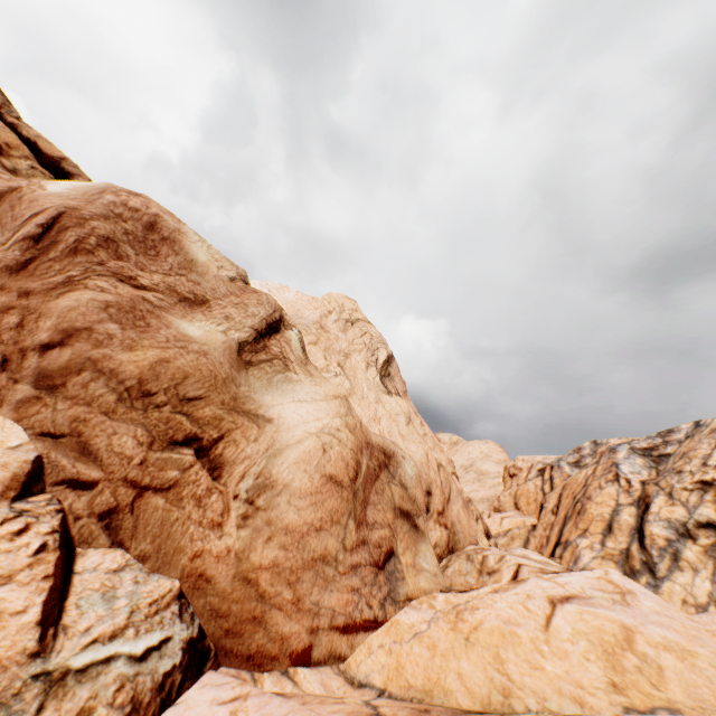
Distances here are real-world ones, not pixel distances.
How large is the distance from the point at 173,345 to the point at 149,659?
701 centimetres

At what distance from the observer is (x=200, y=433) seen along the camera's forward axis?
9156 millimetres

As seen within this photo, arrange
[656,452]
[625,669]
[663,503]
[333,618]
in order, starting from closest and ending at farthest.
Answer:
[625,669]
[333,618]
[663,503]
[656,452]

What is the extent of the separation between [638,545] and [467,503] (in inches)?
323

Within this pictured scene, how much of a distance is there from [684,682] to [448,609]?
15.7 ft

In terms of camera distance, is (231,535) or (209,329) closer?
(231,535)

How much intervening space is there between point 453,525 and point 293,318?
45.8 feet

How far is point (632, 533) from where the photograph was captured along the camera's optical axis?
1808cm

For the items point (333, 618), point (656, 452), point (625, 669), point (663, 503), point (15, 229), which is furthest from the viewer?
point (656, 452)

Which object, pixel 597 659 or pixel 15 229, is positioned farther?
pixel 15 229

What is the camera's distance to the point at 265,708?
6.76 metres

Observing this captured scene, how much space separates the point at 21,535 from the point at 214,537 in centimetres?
349

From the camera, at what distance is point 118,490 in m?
8.18

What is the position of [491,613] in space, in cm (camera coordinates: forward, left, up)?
(873, -326, -624)

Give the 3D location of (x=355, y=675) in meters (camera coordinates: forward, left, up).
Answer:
(8.71, 0.07, -7.72)

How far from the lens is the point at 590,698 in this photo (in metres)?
6.60

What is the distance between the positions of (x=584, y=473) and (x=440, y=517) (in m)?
17.9

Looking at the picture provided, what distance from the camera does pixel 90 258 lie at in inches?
405

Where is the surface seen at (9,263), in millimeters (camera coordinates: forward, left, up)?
(9477, 9225, 2502)

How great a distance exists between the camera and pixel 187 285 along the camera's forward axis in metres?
11.8

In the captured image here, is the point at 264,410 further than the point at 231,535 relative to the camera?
Yes

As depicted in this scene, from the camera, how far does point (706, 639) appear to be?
23.5ft

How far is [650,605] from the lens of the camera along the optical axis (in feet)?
27.0
